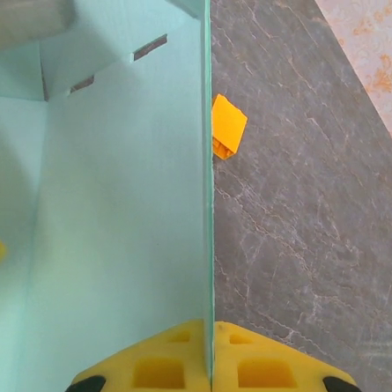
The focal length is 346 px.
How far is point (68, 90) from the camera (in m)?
0.163
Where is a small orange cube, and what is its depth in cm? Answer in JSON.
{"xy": [227, 125], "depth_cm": 26.0}
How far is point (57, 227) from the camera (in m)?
0.149
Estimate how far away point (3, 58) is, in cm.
15.1
